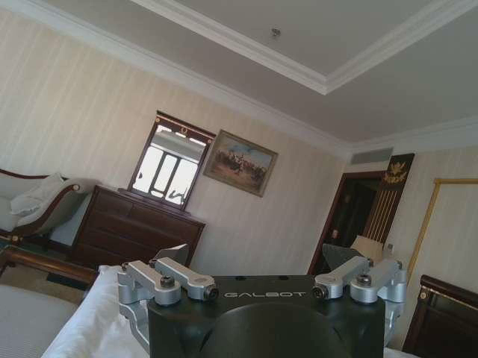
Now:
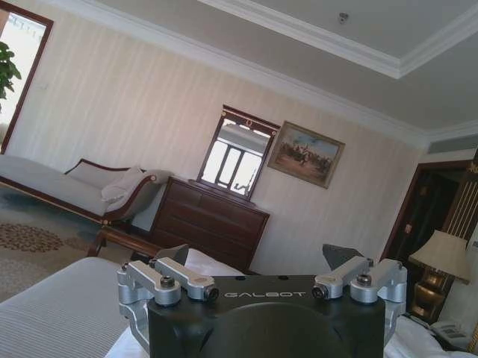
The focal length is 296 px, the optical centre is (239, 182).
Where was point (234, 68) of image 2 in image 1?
[169, 74]
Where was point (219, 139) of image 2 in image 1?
[153, 145]
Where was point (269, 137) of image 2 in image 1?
[204, 145]
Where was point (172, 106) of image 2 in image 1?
[100, 109]
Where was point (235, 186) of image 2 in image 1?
[171, 195]
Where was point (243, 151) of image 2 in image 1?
[179, 157]
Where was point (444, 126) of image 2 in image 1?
[363, 139]
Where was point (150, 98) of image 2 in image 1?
[74, 99]
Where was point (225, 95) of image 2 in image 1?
[159, 101]
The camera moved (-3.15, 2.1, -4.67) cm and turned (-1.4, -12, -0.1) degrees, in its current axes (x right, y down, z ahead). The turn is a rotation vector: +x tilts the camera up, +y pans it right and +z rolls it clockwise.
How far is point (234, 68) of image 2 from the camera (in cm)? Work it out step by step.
Match in image 1: (169, 74)
Lens distortion: small
Corrected for the turn = (169, 74) rotated by (1.4, 12, 0.1) degrees = (232, 69)
Disparity in x = 232 − 234 = -2 px, too small to triangulate
Depth ≈ 361.5 cm
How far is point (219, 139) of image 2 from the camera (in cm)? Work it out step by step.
Match in image 1: (153, 145)
Lens distortion: small
Corrected for the turn = (153, 145) rotated by (1.4, 12, 0.1) degrees = (217, 139)
Disparity in x = 217 − 219 = -2 px, too small to triangulate
Depth ≈ 360.3 cm
